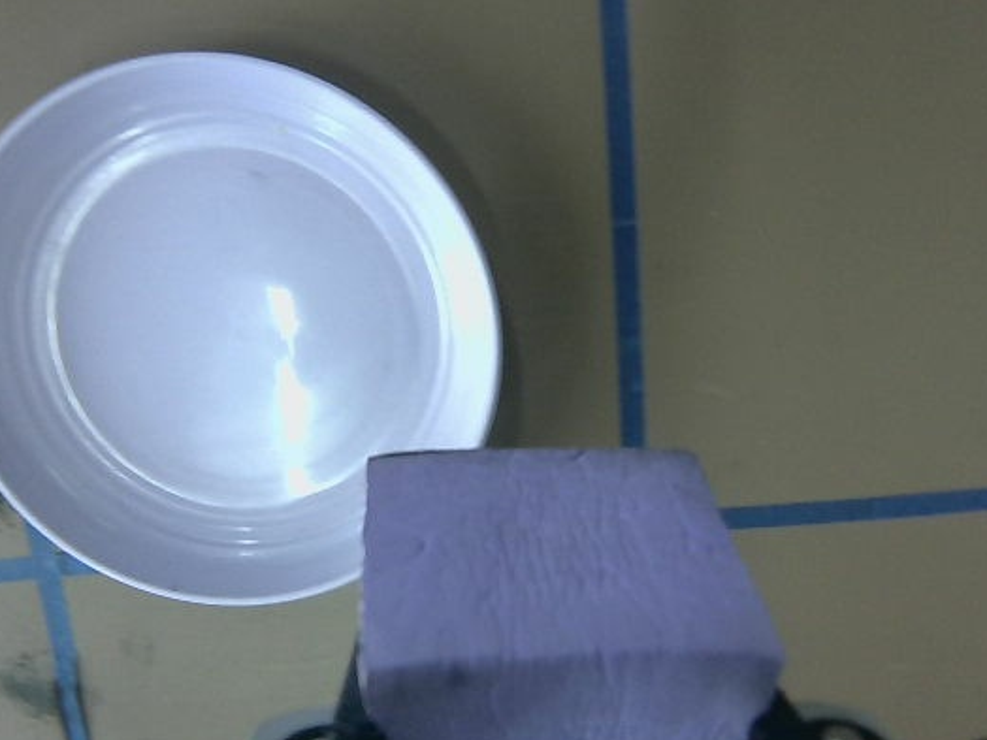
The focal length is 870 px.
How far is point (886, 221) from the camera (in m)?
0.327
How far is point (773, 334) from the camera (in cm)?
33.5
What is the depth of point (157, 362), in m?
0.328
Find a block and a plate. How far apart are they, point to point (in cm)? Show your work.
Block: at (554, 609), depth ~ 12.4 cm
Plate: at (215, 317), depth ~ 32.6 cm
Offset in the image plane ~ 11.9 cm
Depth offset = 32.6 - 12.4 = 20.2 cm
Straight-line distance = sqrt(offset in the image plane**2 + depth offset**2) = sqrt(11.9**2 + 20.2**2) = 23.4 cm
